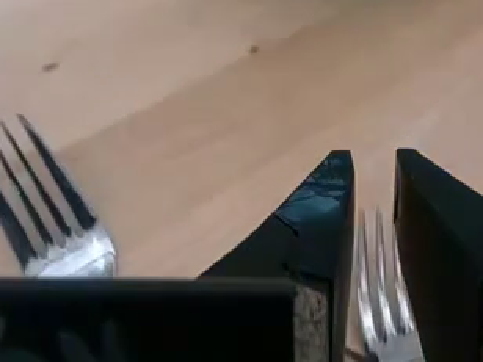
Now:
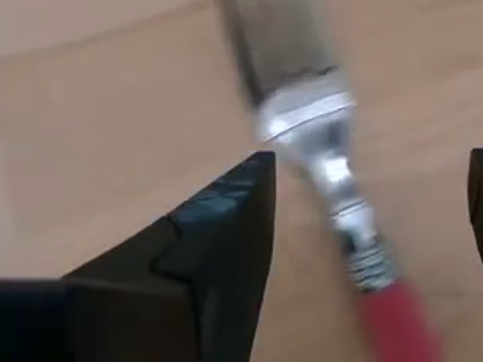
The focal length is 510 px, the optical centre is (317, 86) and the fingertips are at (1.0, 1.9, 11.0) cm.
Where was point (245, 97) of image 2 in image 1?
[17, 260]
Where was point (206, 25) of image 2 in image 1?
out of view
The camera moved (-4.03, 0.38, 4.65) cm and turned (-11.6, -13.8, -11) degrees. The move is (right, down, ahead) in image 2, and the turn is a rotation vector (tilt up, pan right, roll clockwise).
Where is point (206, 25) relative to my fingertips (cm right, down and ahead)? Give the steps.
In image 1: out of view, so can't triangulate
Estimated depth ≈ 14.6 cm
Right of the camera = (x − centre x) × depth ÷ focal length = (206 − 317) × 14.6 ÷ 510 = -3.2 cm
Down from the camera = (y − centre y) × depth ÷ focal length = (25 − 86) × 14.6 ÷ 510 = -1.7 cm
Offset = (right, down, depth) − fingertips = (-3.2, -1.7, 14.6) − (1.0, 1.9, 11.0) = (-4.2, -3.6, 3.6) cm
Between the fingers? no
